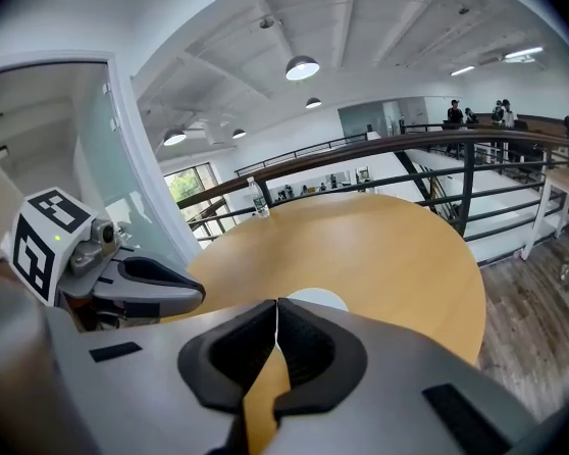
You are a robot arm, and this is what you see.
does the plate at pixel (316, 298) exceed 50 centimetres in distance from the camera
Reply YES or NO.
NO.
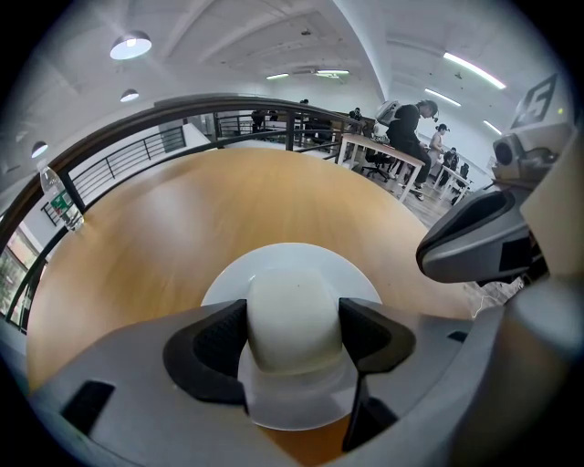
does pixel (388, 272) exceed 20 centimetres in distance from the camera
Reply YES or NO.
NO.
